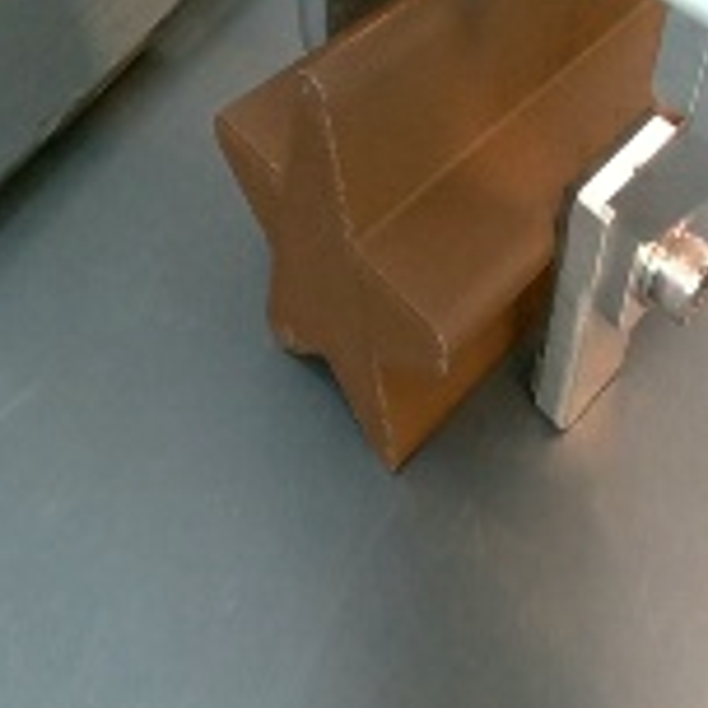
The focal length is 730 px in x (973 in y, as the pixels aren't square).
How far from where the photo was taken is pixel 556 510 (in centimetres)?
12.4

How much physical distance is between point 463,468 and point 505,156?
0.137 feet

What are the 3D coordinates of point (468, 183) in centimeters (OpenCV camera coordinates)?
(2.0, -2.2, 12.4)

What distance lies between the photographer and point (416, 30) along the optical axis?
11.9 cm

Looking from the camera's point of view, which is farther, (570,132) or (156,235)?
(156,235)

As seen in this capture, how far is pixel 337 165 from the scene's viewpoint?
0.376 ft

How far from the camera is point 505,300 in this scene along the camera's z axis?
11.7cm

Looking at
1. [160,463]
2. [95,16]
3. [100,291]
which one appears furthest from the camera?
[95,16]

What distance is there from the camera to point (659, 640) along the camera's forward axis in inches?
4.39

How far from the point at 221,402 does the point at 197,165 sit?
0.176 feet

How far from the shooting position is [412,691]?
10.9 centimetres

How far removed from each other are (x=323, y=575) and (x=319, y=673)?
0.041ft

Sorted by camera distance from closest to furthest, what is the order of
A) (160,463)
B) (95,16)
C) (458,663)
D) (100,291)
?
(458,663)
(160,463)
(100,291)
(95,16)

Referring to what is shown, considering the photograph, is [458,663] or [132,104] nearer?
[458,663]

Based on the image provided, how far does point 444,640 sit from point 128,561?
5.3cm

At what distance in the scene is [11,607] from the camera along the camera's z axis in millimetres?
118

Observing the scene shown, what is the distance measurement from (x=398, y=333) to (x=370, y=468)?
0.076 feet

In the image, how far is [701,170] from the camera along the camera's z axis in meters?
0.099

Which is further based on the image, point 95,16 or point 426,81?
point 95,16

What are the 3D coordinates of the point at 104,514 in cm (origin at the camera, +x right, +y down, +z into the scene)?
(-4.2, 2.1, 12.7)

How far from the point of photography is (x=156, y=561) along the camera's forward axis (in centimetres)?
12.2

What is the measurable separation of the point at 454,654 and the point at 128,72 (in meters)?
0.139

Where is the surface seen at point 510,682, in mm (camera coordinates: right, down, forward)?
(24, 38, 109)
